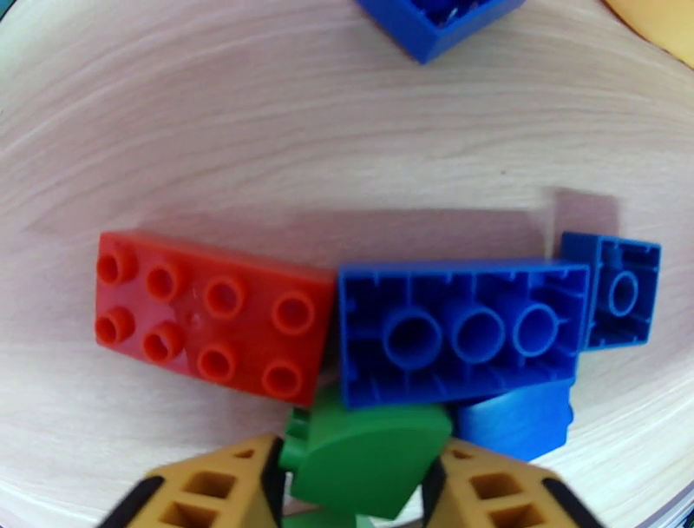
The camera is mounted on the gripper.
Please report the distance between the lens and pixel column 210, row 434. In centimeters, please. 10.5 cm
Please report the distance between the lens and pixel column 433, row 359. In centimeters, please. 7.8 cm
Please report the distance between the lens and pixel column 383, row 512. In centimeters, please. 7.9 cm
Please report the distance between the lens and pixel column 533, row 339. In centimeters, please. 8.2 cm
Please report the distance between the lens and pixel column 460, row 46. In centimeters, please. 9.0 cm
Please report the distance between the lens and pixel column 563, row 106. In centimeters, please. 9.3 cm
